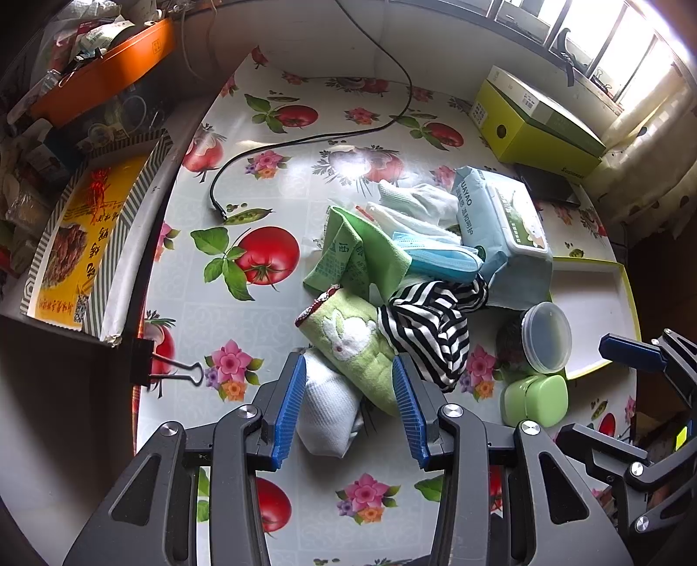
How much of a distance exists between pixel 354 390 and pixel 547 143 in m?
0.487

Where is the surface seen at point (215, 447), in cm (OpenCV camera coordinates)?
(-3.7, 4.4, 6.0)

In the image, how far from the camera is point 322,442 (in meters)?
0.179

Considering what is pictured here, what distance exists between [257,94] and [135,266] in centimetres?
32.9

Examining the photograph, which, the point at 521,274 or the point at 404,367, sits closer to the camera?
the point at 404,367

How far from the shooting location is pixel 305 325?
201mm

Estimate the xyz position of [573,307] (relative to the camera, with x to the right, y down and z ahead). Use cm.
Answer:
(32.6, 2.1, 28.0)

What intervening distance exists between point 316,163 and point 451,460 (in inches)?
13.44

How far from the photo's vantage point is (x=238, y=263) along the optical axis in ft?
0.860

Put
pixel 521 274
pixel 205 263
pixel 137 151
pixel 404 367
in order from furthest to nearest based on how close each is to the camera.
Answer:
pixel 137 151 → pixel 205 263 → pixel 521 274 → pixel 404 367

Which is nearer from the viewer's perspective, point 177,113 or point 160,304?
point 160,304

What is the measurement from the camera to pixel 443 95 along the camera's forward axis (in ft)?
1.378

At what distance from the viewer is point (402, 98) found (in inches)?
16.04

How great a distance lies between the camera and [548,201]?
354 millimetres

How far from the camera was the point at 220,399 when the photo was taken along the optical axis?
21.6 centimetres

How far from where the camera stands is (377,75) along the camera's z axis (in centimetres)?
39.5

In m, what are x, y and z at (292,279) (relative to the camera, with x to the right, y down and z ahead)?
(-0.054, -0.013, 0.262)

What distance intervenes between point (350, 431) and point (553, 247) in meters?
0.382

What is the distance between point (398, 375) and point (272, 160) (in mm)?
316

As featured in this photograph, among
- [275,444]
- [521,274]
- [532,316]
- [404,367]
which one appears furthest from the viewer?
[521,274]

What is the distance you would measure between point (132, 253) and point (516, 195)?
1.566 ft

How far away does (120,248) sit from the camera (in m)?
0.253

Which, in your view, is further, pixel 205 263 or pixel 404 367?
pixel 205 263
